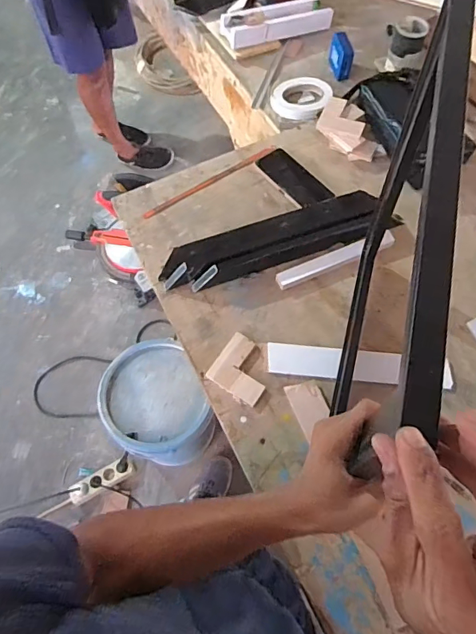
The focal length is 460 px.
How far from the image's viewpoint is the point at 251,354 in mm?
734

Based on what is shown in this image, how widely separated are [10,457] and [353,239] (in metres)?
1.267

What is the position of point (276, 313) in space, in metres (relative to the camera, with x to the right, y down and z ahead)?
(0.065, -0.006, 0.765)

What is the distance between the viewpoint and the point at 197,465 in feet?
4.740

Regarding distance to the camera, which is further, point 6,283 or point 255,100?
point 6,283

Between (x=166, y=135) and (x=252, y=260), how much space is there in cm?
153.6

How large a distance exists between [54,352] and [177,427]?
67.3 cm

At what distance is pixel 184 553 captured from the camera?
41.8 cm

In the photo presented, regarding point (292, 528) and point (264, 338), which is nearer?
point (292, 528)

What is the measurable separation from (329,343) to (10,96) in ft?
6.539

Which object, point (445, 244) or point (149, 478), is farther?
point (149, 478)

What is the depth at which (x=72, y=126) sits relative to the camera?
211.0 cm

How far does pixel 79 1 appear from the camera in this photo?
141.4cm

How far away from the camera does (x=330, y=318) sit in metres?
0.766

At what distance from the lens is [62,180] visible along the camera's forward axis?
186.8 cm

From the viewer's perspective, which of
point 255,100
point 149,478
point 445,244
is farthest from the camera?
point 149,478

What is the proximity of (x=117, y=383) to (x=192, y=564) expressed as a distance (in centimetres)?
84.7

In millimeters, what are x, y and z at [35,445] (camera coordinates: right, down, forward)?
(-644, 409, 1463)

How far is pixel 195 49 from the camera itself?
1207mm

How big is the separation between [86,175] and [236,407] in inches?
59.49

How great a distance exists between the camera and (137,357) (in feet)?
4.062

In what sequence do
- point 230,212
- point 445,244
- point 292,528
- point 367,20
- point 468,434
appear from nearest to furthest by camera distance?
point 468,434 < point 445,244 < point 292,528 < point 230,212 < point 367,20

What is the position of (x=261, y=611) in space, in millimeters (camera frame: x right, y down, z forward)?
(23, 292, 456)
